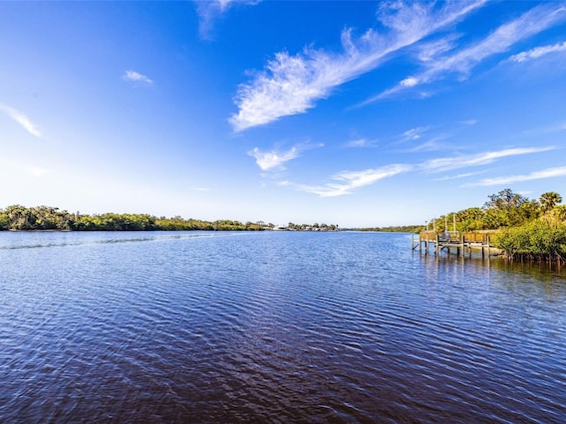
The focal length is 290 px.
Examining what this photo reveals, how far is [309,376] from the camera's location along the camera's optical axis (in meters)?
9.37

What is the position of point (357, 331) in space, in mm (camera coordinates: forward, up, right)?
(13438, -5635, 3493)

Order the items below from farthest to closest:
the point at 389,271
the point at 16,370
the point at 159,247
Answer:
the point at 159,247 → the point at 389,271 → the point at 16,370

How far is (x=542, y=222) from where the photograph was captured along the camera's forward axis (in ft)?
133

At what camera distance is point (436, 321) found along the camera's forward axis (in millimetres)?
14714

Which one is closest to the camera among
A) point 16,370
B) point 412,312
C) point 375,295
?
point 16,370

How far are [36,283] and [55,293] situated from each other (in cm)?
488

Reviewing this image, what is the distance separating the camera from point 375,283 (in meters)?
25.0

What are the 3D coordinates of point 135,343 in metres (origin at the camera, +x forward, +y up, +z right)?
(11.97, -5.41, -6.02)

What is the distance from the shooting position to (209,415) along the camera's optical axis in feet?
24.3

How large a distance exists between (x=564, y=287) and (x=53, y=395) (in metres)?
32.8

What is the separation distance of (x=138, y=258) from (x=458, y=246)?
50.0 m

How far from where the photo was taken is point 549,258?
3722 cm

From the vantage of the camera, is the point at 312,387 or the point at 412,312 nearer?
the point at 312,387

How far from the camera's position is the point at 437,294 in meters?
21.0

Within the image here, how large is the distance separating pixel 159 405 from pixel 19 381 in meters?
4.91

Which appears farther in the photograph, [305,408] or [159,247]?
[159,247]

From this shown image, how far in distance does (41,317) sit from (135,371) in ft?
30.8

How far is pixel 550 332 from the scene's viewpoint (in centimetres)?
1305

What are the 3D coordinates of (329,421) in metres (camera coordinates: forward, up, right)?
(7.23, -5.28, 1.18)

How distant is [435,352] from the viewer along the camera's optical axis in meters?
11.1

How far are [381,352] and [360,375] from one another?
2.13 meters

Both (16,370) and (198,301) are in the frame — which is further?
(198,301)
